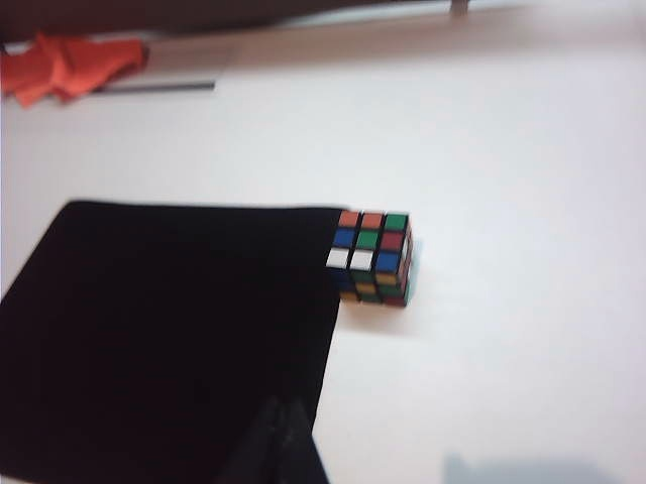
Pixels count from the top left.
With respect to the gripper tips, the lateral displacement of the cube located at (370,257) is 36 millimetres right.
Along the tool axis, the cube located at (370,257) sits beyond the tool tip by 225 millimetres.
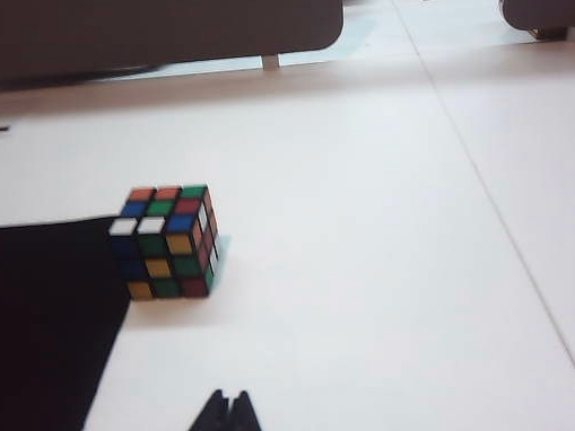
With respect to the gripper tips, the lateral displacement of the cube located at (166,242) is 69 millimetres left.
Along the tool axis, the cube located at (166,242) sits beyond the tool tip by 209 millimetres.
